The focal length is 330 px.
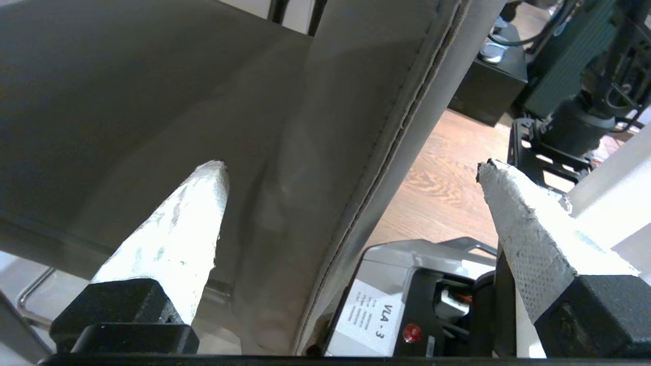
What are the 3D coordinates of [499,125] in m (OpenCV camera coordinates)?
(0.821, -0.293, 1.547)

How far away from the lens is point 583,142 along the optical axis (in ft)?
1.698

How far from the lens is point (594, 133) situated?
502mm

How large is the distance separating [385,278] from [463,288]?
168 millimetres

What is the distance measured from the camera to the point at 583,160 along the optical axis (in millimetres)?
527

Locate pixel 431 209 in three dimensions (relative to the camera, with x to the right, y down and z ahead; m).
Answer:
(0.348, 0.074, 1.082)

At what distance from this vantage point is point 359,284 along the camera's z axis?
592 millimetres

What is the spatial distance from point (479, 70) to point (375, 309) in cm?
122.2

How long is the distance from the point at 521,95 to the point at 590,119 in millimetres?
1259

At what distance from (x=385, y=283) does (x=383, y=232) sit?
1.246 ft

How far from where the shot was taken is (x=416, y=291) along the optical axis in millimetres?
613

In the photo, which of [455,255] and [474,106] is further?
[474,106]

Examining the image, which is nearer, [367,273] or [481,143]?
[367,273]

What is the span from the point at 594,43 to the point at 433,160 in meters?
0.808

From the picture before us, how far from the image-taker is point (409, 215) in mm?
1044

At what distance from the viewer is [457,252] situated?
0.695 metres

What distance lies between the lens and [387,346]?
0.531 metres

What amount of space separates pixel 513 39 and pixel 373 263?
1546mm

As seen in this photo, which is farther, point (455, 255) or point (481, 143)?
point (481, 143)

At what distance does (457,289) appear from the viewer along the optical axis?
64.9 cm

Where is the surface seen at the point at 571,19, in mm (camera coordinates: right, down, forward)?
(1019, -697, 1344)
